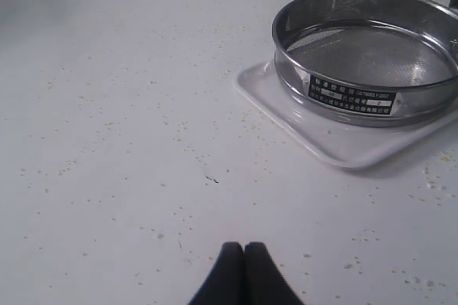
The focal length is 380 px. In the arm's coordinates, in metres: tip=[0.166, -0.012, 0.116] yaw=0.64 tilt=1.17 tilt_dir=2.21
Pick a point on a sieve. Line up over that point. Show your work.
Sieve: at (378, 58)
Spot straight below the gripper: below the picture
Error right in the picture ≈ 0.156 m
Error up in the picture ≈ 0.330 m
Picture right, in the arm's axes = (cos(yaw), sin(yaw)) = (cos(0.64), sin(0.64)) = (0.802, 0.597)
Picture up, in the arm's axes = (-sin(yaw), cos(yaw)) = (-0.597, 0.802)
Move = error right × picture right + error up × picture up = 0.156 × (0.802, 0.597) + 0.330 × (-0.597, 0.802) = (-0.072, 0.358) m
New position = tip + move = (0.166, -0.012) + (-0.072, 0.358) = (0.094, 0.346) m
Length of the move = √((-0.072)² + 0.358²) = 0.365 m
Lined up before the move (within 0.02 m)? 0.365 ≥ 0.02, so no
